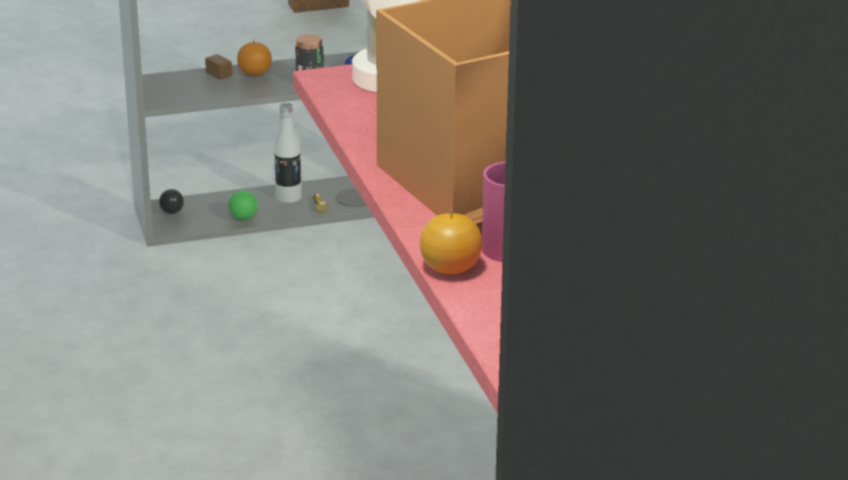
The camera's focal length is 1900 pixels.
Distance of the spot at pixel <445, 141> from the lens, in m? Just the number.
2.32
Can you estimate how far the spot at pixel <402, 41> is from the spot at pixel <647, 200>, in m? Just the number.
0.55
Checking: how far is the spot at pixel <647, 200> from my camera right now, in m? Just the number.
1.92
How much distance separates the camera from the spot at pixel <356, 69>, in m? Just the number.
2.72
